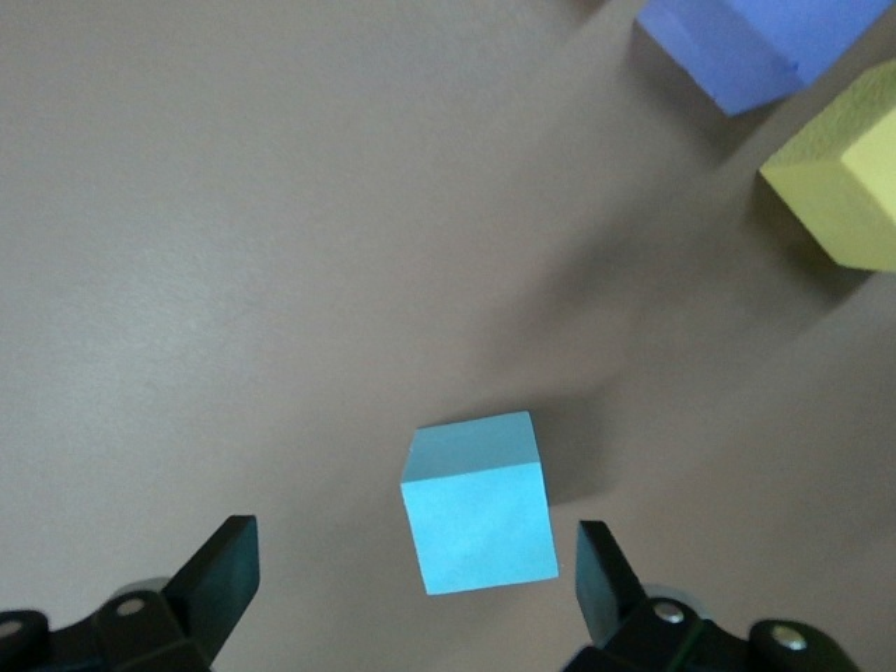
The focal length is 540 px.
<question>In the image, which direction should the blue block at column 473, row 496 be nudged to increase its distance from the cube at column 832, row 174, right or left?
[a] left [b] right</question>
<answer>[a] left</answer>
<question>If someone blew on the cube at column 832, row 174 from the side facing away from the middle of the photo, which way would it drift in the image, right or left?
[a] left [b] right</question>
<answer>[a] left</answer>
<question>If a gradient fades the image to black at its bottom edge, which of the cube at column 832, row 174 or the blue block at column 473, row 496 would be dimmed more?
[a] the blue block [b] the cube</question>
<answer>[a] the blue block</answer>
